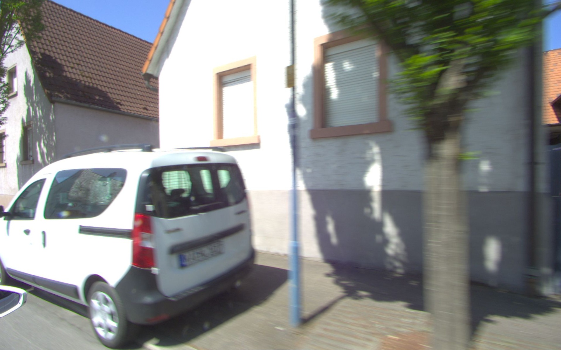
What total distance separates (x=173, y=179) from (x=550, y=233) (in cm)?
413

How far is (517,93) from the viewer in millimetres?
3400

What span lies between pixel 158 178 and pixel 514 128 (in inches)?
159

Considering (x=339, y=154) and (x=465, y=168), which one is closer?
(x=465, y=168)

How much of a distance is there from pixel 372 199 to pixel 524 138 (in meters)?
1.91

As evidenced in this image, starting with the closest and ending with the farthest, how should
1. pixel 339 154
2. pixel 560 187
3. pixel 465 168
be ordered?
pixel 465 168 → pixel 560 187 → pixel 339 154

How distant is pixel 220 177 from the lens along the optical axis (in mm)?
3178

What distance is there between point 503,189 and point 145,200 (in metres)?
4.03

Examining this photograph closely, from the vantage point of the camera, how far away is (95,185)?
2.82 m

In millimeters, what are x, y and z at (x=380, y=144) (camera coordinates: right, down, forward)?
(1488, -514, 4272)

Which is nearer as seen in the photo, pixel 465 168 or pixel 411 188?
pixel 465 168

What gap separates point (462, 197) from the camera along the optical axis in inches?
81.6

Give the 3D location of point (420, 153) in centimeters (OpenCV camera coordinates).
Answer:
(195, -36, 401)

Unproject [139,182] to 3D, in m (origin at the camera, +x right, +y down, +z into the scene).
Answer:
(-1.21, 0.02, 2.46)

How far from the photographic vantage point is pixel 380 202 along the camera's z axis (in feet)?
13.9

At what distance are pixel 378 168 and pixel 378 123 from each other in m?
0.68

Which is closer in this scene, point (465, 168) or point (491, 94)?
point (491, 94)

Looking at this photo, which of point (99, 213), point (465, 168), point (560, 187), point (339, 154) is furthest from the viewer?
point (339, 154)

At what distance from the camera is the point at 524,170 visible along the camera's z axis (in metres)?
3.40

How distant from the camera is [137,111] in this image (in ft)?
41.7

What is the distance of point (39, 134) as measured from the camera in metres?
10.8

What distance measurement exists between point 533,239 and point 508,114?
1.43 metres

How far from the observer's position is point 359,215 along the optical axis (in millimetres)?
4413
